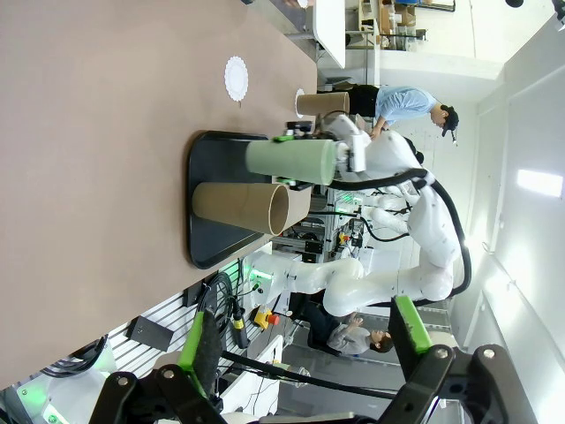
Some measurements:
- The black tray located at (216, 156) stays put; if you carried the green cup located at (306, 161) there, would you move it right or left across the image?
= left
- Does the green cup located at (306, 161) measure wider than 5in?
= no
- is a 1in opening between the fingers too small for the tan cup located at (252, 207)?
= yes
